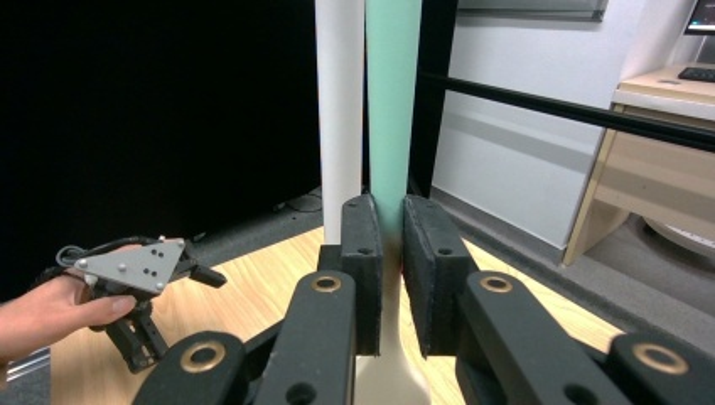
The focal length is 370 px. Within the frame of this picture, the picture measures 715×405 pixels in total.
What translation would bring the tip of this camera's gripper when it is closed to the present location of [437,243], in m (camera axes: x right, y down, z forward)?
(0.009, 0.002, -0.033)

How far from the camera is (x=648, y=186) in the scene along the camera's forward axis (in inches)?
47.47

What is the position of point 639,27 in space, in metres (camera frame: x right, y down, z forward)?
(0.858, -0.528, 1.103)

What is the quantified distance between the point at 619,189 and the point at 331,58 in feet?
4.847

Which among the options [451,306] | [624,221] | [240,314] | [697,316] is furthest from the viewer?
[624,221]

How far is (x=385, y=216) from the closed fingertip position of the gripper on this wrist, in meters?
0.013

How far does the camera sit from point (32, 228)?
1097 mm

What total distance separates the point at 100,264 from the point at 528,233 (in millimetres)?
1626

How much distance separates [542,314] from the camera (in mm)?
60

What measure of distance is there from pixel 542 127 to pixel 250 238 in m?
1.353

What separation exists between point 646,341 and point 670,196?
147.0 centimetres

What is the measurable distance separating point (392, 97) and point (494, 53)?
1.616 meters

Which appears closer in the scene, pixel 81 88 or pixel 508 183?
pixel 81 88

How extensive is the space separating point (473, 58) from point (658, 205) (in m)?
0.887

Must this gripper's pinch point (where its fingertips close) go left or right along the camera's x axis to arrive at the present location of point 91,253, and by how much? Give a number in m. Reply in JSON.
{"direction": "left", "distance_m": 0.256}

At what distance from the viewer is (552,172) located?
145.5 cm

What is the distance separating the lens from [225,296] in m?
0.530

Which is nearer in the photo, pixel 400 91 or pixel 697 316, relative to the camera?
pixel 400 91

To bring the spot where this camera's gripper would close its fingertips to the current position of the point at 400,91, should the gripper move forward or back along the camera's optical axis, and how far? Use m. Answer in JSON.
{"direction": "back", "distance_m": 0.029}

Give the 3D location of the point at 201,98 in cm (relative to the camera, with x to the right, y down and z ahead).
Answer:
(-54.2, -36.1, 127.6)

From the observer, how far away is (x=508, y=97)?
1143mm

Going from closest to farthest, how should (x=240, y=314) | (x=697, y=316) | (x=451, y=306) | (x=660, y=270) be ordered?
(x=451, y=306) → (x=240, y=314) → (x=697, y=316) → (x=660, y=270)

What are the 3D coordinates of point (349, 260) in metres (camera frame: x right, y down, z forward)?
(-0.001, 0.012, 0.075)

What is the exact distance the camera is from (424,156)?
161.5 cm

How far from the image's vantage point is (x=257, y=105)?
1.421m

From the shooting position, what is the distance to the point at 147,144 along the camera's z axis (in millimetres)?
1218

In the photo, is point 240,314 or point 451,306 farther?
point 240,314
